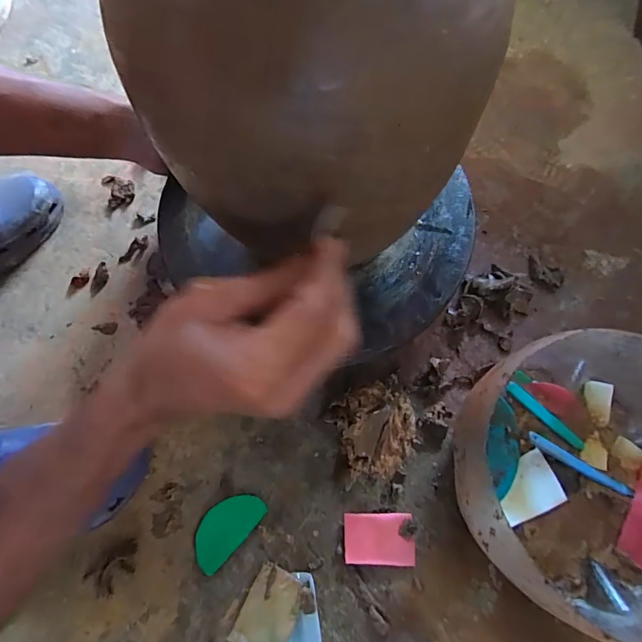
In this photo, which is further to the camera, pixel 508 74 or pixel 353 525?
pixel 508 74

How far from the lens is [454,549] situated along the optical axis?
424 mm

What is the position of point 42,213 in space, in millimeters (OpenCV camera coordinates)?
(-357, -138, 531)

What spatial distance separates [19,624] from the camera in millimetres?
396

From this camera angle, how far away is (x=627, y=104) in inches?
23.99

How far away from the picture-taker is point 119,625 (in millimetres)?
401

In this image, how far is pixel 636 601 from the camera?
38.1 cm

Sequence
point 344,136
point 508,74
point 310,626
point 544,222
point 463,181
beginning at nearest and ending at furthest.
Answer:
1. point 344,136
2. point 310,626
3. point 463,181
4. point 544,222
5. point 508,74

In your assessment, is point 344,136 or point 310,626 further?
point 310,626

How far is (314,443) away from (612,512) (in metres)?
0.310

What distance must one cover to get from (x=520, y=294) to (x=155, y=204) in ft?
1.646

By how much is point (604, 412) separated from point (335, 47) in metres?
0.459

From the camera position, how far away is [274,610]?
1.310 ft

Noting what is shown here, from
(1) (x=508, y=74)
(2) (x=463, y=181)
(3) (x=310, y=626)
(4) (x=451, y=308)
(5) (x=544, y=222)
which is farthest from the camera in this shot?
(1) (x=508, y=74)

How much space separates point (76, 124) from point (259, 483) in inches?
15.43

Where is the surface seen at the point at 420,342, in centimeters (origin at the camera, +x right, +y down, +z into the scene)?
(12.0, 2.6, 49.9)

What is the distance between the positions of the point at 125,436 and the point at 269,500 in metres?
0.234

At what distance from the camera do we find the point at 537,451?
0.434 meters

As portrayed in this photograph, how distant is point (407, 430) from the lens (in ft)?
1.514

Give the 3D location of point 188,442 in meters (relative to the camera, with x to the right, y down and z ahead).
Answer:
(-0.148, 0.135, 0.463)

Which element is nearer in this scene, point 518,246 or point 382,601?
point 382,601

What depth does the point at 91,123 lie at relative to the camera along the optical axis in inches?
15.06

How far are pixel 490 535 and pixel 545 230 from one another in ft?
1.336
